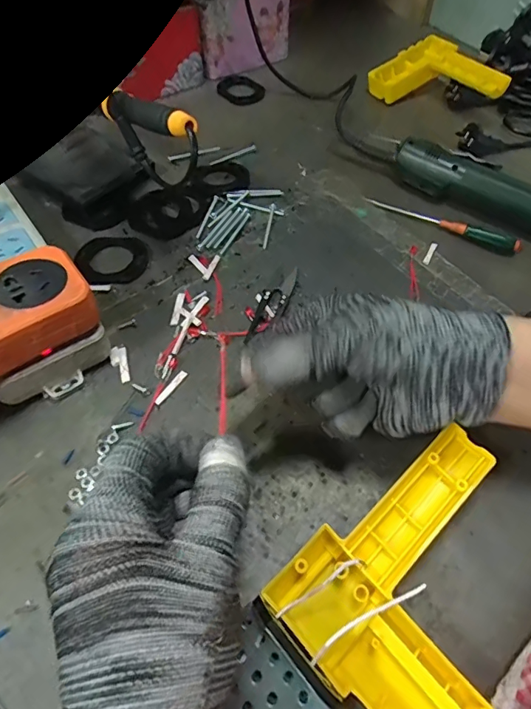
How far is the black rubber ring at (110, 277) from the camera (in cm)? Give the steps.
Endpoints: (73, 260), (150, 260)
Physical size ≈ 6.6 cm
Apparent size = 150 - 73 = 77 px
Focal length ≈ 460 px
Distance = focal length · physical size / apparent size = 460 · 6.6 / 77 = 39.4 cm
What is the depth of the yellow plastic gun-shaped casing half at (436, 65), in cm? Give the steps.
Endpoints: (367, 85), (511, 77)
Physical size ≈ 18.2 cm
Apparent size = √((511 - 367)² + (85 - 77)²) = 144 px
Distance = focal length · physical size / apparent size = 460 · 18.2 / 144 = 58.1 cm
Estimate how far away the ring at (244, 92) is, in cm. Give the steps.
Endpoints: (216, 90), (265, 90)
Physical size ≈ 6.1 cm
Apparent size = 265 - 216 = 49 px
Distance = focal length · physical size / apparent size = 460 · 6.1 / 49 = 57.3 cm
